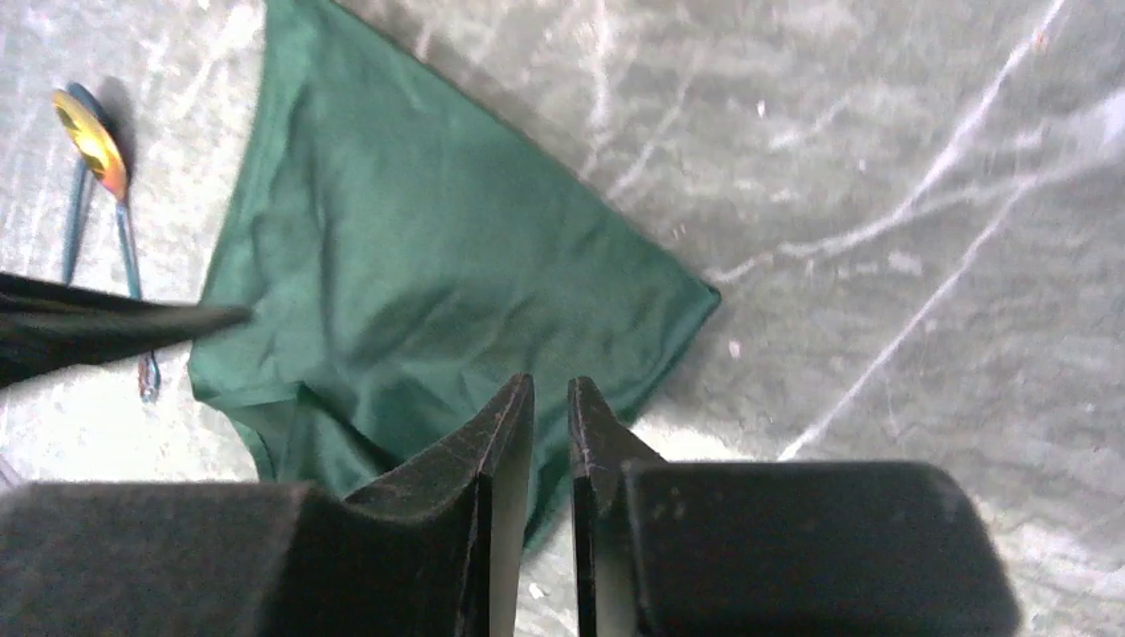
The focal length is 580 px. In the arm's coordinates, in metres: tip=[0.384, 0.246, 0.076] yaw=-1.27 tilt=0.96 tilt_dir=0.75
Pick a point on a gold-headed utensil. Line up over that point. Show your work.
Gold-headed utensil: at (90, 143)
Going straight down, the gripper lands at: (649, 363)
Error right in the picture ≈ -0.378 m
Error up in the picture ≈ 0.122 m
Picture right, in the arm's axes = (cos(yaw), sin(yaw)) = (cos(-1.27), sin(-1.27)) = (0.296, -0.955)
Picture up, in the arm's axes = (-sin(yaw), cos(yaw)) = (0.955, 0.296)
Move = error right · picture right + error up · picture up = -0.378 · (0.296, -0.955) + 0.122 · (0.955, 0.296) = (0.005, 0.397) m
New position = tip + move = (0.384, 0.246) + (0.005, 0.397) = (0.389, 0.643) m
Length of the move = √(0.005² + 0.397²) = 0.397 m
Lined up already (within 0.02 m)? 0.397 ≥ 0.02, so no
